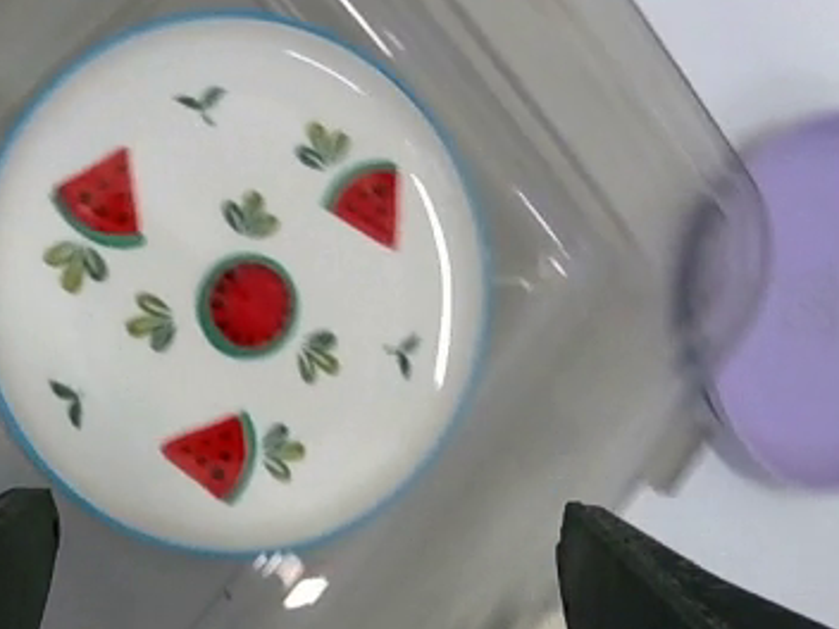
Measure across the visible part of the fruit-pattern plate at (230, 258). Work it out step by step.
Real size ≈ 20.7 cm
Edges: (228, 15), (228, 553)
Size in pixels = 553 − 15 = 538 px
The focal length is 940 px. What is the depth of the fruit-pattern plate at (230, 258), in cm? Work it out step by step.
Depth = focal length × real size ÷ size in pixels = 940 × 20.7 ÷ 538 = 36.2 cm
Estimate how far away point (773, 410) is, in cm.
49.5
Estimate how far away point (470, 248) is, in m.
0.41
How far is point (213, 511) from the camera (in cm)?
37.2
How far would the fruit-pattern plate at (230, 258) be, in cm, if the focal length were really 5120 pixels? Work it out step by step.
Depth = focal length × real size ÷ size in pixels = 5120 × 20.7 ÷ 538 = 197.0 cm
